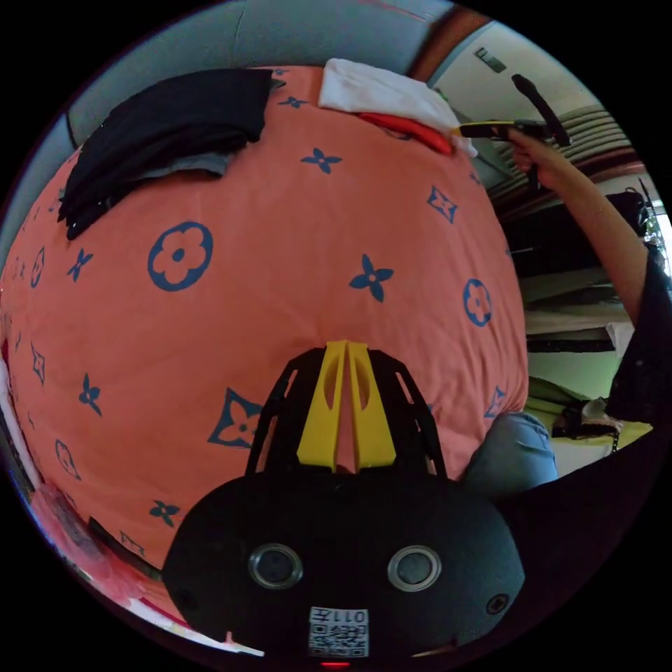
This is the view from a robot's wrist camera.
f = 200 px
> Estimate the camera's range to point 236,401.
16.9 cm.
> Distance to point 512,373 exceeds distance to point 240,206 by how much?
12.7 cm.
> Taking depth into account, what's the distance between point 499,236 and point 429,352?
33.9 cm.
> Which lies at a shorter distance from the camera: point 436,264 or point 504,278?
Point 436,264.
